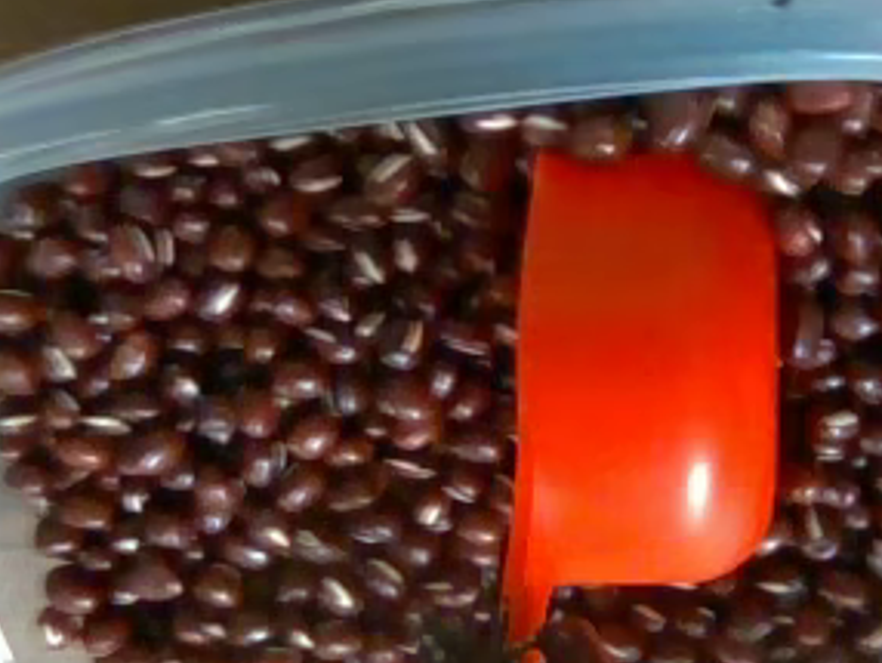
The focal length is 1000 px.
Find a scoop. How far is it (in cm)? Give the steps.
Location: (646, 272)
Edges: (638, 580), (658, 155)
Apparent span = √((658 - 638)² + (580 - 155)²) = 425 px
Actual span ≈ 4.7 cm
Depth = focal length · actual span / apparent span = 1000 · 4.7 / 425 = 11.1 cm
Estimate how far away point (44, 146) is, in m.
0.102
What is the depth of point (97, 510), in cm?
13.9
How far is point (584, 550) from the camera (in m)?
0.107
